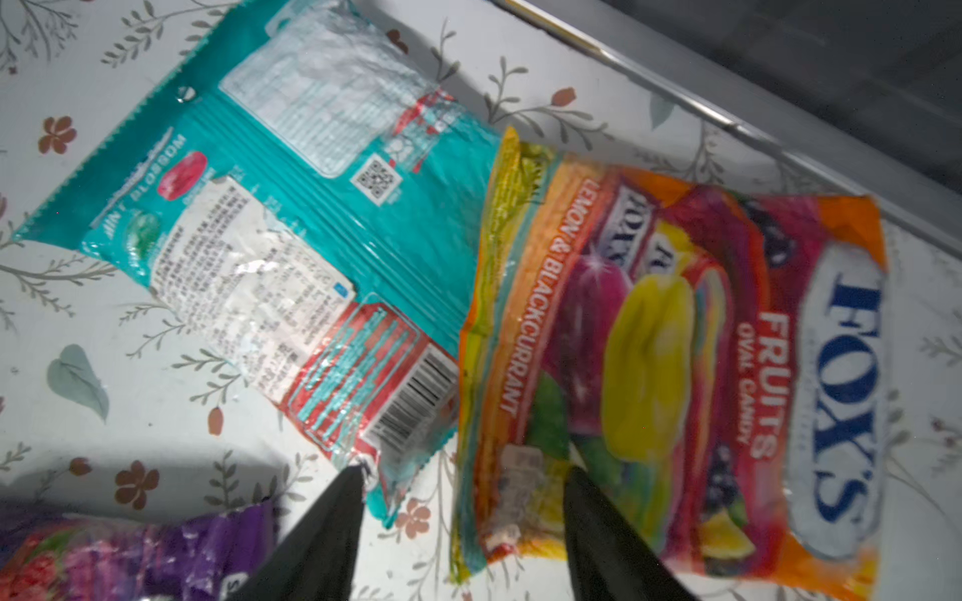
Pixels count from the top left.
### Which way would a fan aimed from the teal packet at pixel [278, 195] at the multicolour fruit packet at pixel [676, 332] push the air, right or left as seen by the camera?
right

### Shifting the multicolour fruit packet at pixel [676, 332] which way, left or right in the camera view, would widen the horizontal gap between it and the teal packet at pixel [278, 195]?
right

